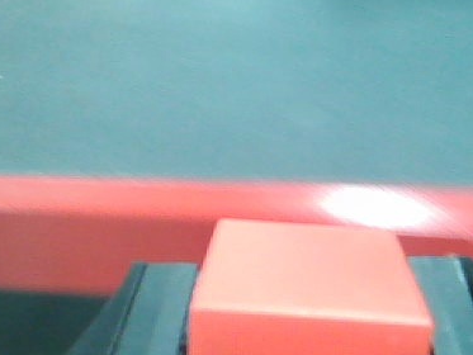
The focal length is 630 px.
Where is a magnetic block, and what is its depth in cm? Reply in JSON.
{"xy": [307, 337], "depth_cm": 8.4}
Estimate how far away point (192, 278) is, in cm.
10.6
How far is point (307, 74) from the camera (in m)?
0.625
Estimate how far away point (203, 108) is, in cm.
60.1
